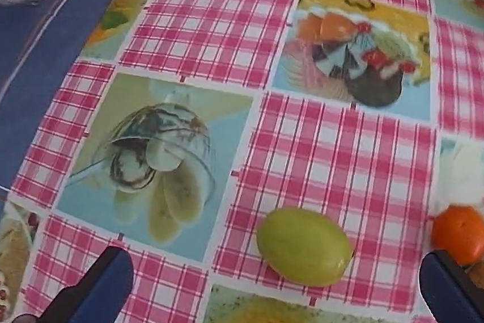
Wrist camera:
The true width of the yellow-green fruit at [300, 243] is 0.050 m.
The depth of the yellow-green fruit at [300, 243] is 0.166 m.
